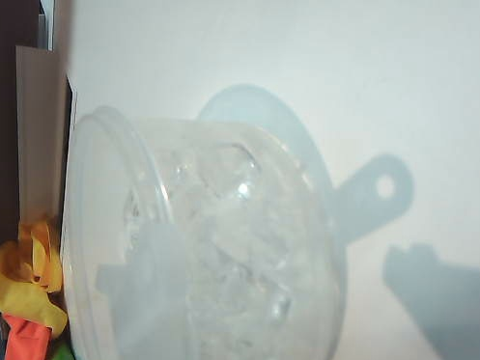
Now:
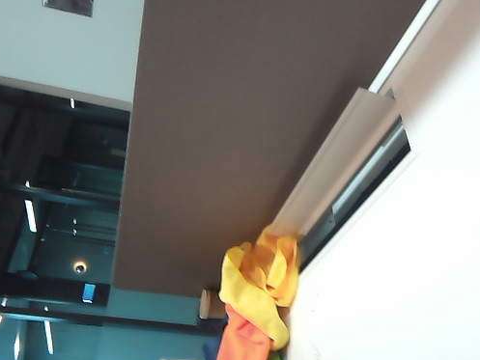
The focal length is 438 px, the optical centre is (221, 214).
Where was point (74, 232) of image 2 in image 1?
out of view
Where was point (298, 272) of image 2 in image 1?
[58, 253]
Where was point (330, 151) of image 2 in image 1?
[28, 119]
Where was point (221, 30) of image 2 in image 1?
out of view
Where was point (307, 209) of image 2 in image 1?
[45, 188]
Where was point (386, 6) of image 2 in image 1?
out of view
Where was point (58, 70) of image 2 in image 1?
out of view
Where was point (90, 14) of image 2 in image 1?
out of view
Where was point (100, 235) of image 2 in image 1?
out of view
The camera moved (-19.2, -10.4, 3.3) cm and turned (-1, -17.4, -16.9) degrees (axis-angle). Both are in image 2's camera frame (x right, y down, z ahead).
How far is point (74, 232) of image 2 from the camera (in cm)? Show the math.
Same point in image 1: out of view, so can't triangulate
Depth ≈ 487.6 cm
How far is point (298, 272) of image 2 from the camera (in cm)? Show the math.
Same point in image 1: (58, 253)
Lens distortion: small
Without the rotation = (58, 253) rotated by (1, 17.4, 16.9) degrees = (193, 216)
Shift in x = 193 - 298 = -105 px
Pixels from centre = 193 - 221 = -28 px
Depth = (focal length × move right - pixels from centre × move ahead) / shift = (438 × (-19.2) - (-28) × 3.3) / (-105) = (-8409.6 - (-92.4)) / (-105) = -8317.2 / (-105) = 79.2 cm
